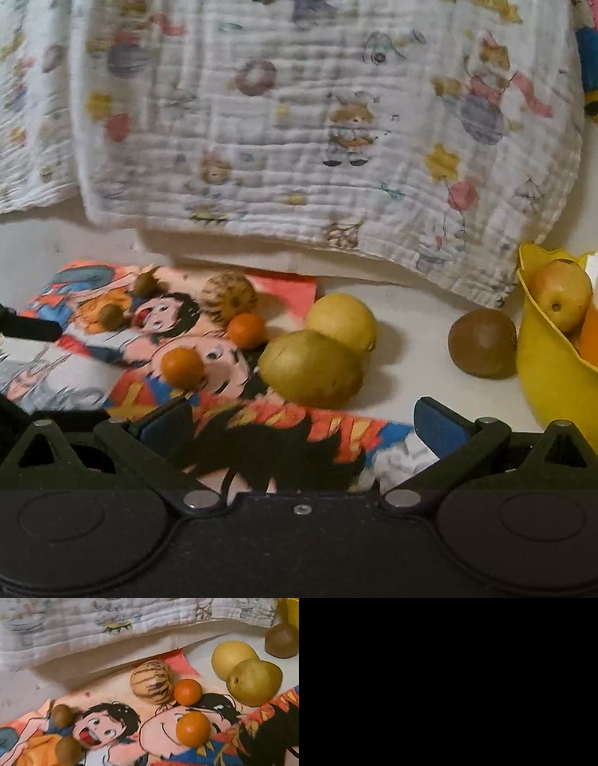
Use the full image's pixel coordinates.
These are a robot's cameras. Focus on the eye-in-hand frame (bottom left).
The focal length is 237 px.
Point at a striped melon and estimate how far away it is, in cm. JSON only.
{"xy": [150, 682], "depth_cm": 26.0}
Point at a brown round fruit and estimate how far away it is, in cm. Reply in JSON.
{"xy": [284, 640], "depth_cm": 33.3}
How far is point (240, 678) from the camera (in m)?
0.242
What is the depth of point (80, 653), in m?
0.256
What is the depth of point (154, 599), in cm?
26.2
